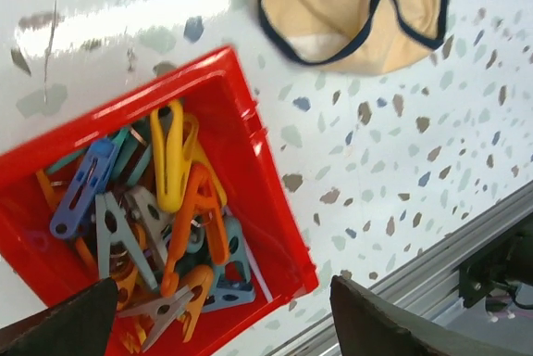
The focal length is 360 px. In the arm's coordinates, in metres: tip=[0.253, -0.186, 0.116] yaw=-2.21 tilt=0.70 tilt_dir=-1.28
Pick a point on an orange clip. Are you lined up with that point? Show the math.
Orange clip: pixel (200, 201)
Going straight down, the gripper lands at: (184, 243)
Offset right in the picture ≈ 0.012 m
Offset up in the picture ≈ 0.019 m
Picture right, in the arm's axes = (cos(yaw), sin(yaw)) = (cos(-2.21), sin(-2.21)) = (-0.597, -0.803)
Picture up, in the arm's axes = (-sin(yaw), cos(yaw)) = (0.803, -0.597)
Move = offset right · picture right + offset up · picture up = 0.012 · (-0.597, -0.803) + 0.019 · (0.803, -0.597) = (0.008, -0.021) m
Target = tip + move = (0.253, -0.186) + (0.008, -0.021) = (0.261, -0.207) m
Distance to move = √(0.008² + (-0.021)²) = 0.022 m
Lined up (within 0.02 m)? 0.022 ≥ 0.02, so no
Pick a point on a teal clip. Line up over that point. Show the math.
Teal clip: pixel (107, 210)
Going straight down, the gripper lands at: (184, 243)
Offset right in the picture ≈ -0.035 m
Offset up in the picture ≈ 0.017 m
Picture right, in the arm's axes = (cos(yaw), sin(yaw)) = (cos(-2.21), sin(-2.21)) = (-0.597, -0.803)
Picture up, in the arm's axes = (-sin(yaw), cos(yaw)) = (0.803, -0.597)
Move = offset right · picture right + offset up · picture up = -0.035 · (-0.597, -0.803) + 0.017 · (0.803, -0.597) = (0.035, 0.018) m
Target = tip + move = (0.253, -0.186) + (0.035, 0.018) = (0.288, -0.168) m
Distance to move = √(0.035² + 0.018²) = 0.039 m
Lined up already (within 0.02 m)? 0.039 ≥ 0.02, so no
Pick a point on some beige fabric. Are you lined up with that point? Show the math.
Beige fabric: pixel (317, 25)
Going straight down, the gripper lands at: (184, 243)
Offset right in the picture ≈ 0.121 m
Offset up in the picture ≈ 0.126 m
Picture right, in the arm's axes = (cos(yaw), sin(yaw)) = (cos(-2.21), sin(-2.21)) = (-0.597, -0.803)
Picture up, in the arm's axes = (-sin(yaw), cos(yaw)) = (0.803, -0.597)
Move = offset right · picture right + offset up · picture up = 0.121 · (-0.597, -0.803) + 0.126 · (0.803, -0.597) = (0.029, -0.172) m
Target = tip + move = (0.253, -0.186) + (0.029, -0.172) = (0.282, -0.358) m
Distance to move = √(0.029² + (-0.172)²) = 0.174 m
Lined up (within 0.02 m)? 0.174 ≥ 0.02, so no
